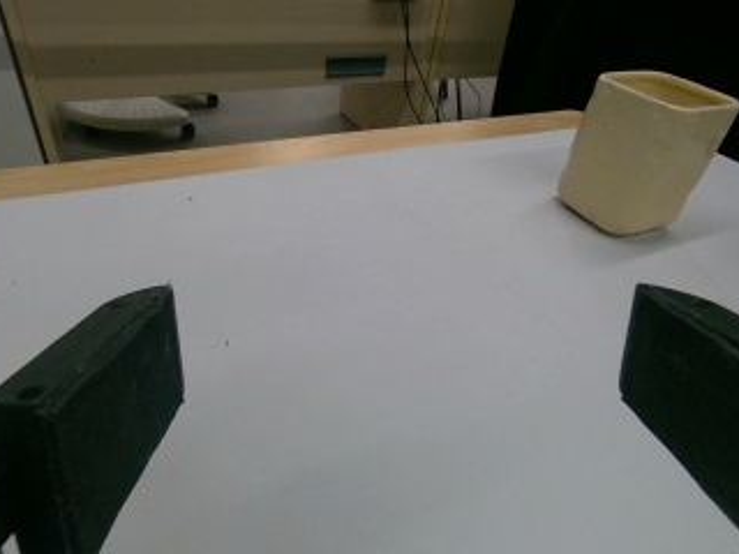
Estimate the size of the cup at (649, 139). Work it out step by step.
True span ≈ 13.7 cm
Opposite edges: (610, 231), (676, 76)
Span in pixels = √((676 - 610)² + (231 - 76)²) = 168 px
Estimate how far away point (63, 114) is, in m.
1.87
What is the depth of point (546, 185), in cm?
47.2
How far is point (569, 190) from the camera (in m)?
0.42
